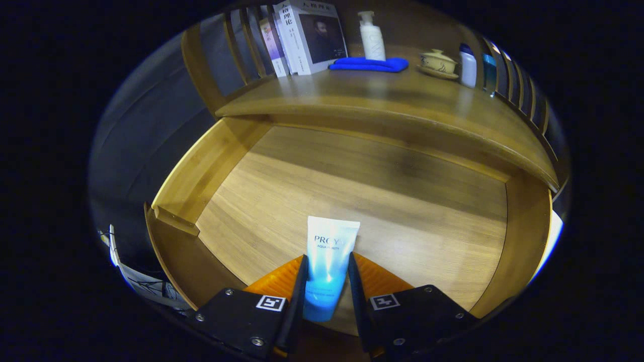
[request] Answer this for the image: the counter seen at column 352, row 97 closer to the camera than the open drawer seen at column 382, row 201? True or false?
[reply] True
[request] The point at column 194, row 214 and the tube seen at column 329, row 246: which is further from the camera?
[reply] The point at column 194, row 214
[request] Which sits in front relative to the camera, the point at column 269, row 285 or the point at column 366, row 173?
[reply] The point at column 269, row 285
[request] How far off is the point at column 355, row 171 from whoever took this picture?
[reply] 235 mm
